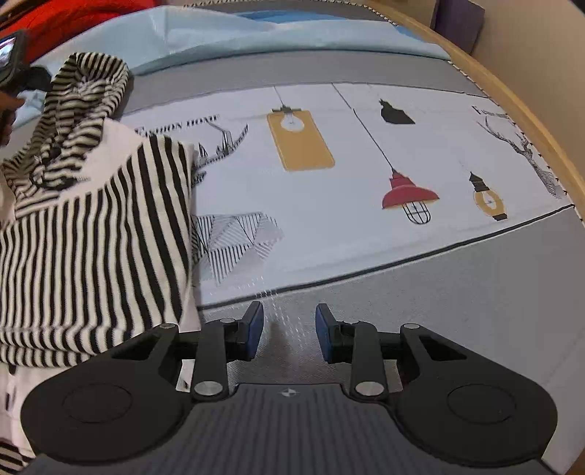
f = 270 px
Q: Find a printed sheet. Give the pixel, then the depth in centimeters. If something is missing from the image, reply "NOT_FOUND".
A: 329,190, 27.2 cm
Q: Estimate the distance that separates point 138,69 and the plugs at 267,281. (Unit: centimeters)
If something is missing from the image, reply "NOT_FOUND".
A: NOT_FOUND
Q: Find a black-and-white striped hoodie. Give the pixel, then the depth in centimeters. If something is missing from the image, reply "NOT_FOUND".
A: 91,234, 22.3 cm
